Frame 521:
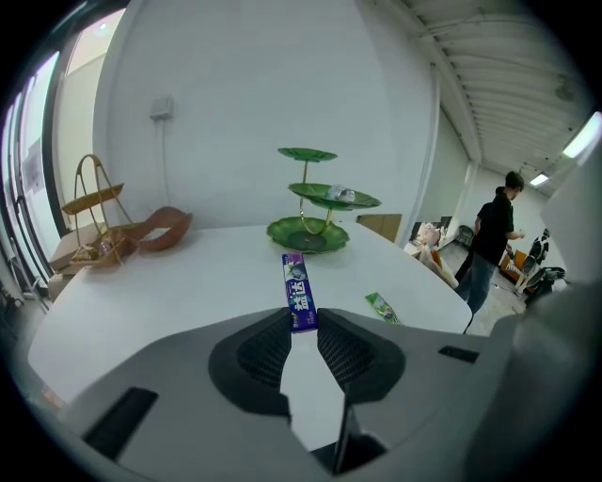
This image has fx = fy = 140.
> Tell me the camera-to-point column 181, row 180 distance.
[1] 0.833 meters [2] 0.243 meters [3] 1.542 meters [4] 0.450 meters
[4]
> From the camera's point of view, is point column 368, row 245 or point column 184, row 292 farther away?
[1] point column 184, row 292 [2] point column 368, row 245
[2]
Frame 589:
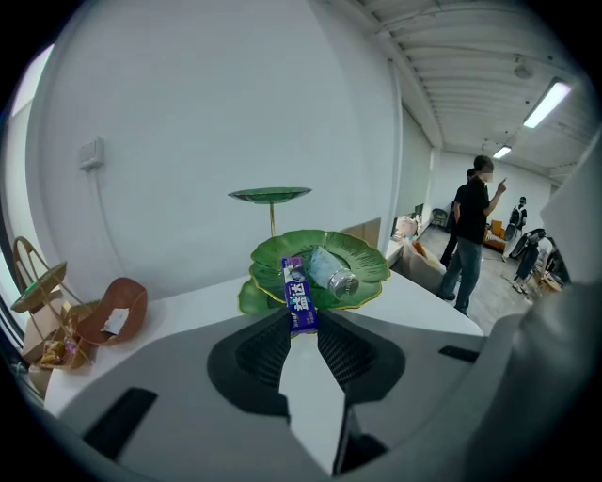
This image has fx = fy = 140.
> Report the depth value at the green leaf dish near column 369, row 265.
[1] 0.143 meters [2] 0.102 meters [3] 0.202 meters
[3]
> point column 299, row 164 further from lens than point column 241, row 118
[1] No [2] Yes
[2]
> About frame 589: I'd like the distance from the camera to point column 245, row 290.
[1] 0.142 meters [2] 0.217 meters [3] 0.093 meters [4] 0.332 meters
[4]
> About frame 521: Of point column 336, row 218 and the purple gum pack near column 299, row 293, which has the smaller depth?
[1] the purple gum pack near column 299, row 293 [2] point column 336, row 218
[1]
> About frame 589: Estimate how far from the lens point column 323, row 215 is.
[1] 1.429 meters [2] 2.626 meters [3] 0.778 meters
[3]
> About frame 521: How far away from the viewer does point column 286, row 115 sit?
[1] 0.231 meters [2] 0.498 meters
[2]
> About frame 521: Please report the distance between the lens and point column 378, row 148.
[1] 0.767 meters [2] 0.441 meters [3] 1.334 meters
[1]
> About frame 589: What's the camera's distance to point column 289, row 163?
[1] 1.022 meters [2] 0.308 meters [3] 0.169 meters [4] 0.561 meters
[4]
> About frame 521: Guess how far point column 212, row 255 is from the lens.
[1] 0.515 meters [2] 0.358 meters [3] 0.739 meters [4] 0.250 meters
[2]
